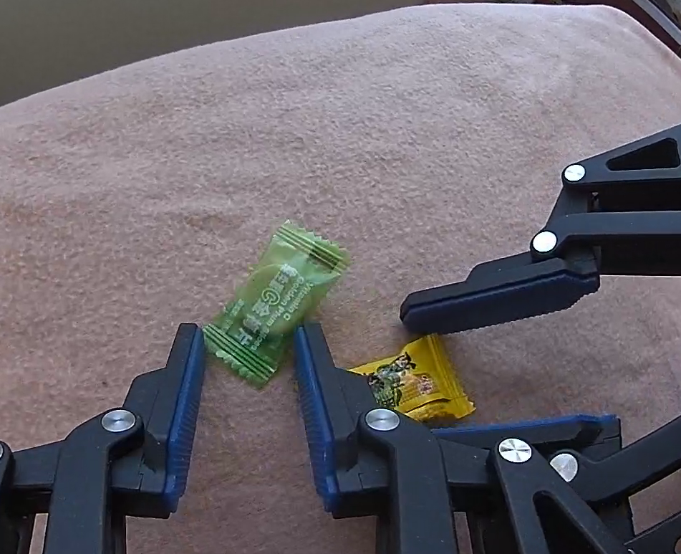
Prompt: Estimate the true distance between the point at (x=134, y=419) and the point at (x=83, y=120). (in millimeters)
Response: That's roughly 136 mm.

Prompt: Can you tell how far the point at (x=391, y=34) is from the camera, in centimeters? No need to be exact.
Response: The depth is 21 cm.

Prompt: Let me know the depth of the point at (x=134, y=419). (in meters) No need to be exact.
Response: Somewhere near 0.07 m.

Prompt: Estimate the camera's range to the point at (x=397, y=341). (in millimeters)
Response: 136 mm, roughly.

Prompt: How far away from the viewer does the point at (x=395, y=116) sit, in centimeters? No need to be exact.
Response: 18 cm, roughly.

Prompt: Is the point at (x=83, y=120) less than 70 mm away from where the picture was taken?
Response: no

